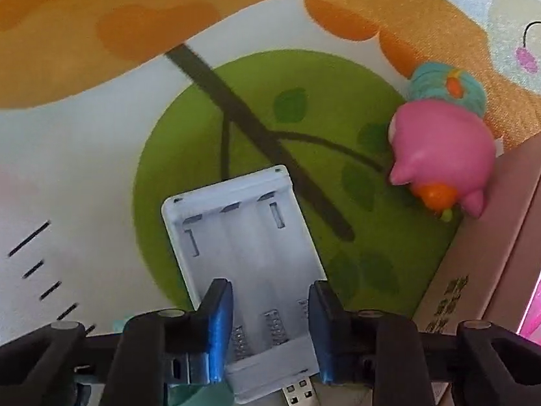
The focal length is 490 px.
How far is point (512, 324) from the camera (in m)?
0.13
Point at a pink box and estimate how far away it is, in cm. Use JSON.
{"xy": [507, 232], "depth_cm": 16.5}
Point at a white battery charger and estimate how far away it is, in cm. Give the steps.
Pixel: (244, 258)
Endpoints: (221, 182), (291, 384)
Span in the image = sqrt((291 - 221)^2 + (384 - 182)^2) = 214 px
Real span: about 7.8 cm
Distance from the camera = focal length * real span / span in the image = 490 * 7.8 / 214 = 17.9 cm
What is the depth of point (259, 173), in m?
0.18
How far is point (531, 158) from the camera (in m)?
0.18
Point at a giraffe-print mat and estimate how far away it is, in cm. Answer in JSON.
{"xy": [104, 11], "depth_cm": 21.7}
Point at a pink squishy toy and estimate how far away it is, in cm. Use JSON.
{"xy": [445, 154], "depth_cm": 18.8}
